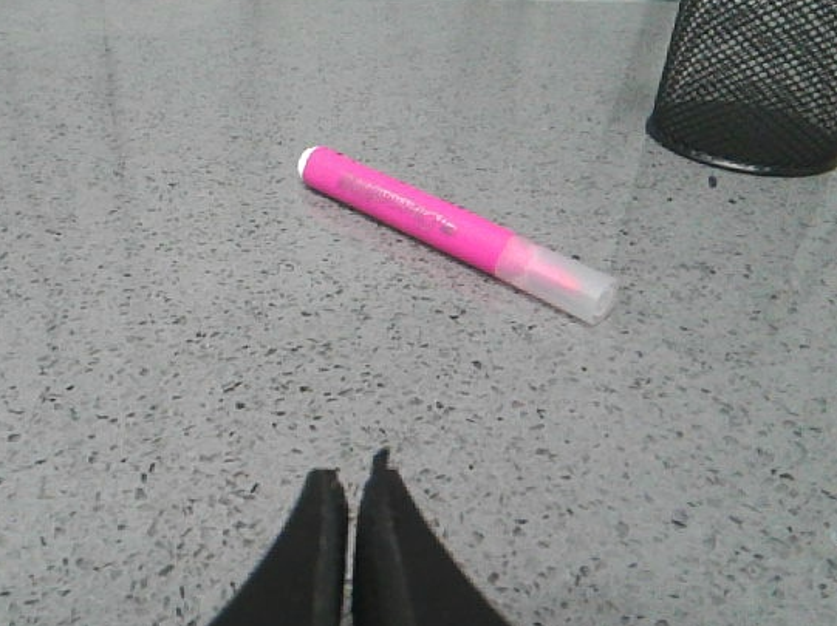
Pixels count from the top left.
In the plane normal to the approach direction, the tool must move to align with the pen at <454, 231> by 1.4 inches right and 0.3 inches up.
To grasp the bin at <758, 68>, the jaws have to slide right.
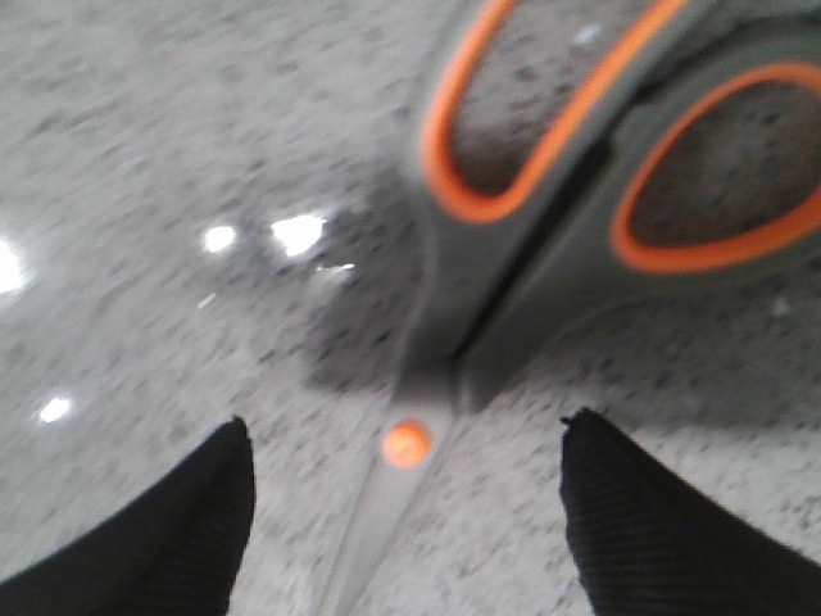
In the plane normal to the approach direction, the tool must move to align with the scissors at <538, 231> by 1.0 inches right and 1.5 inches up.
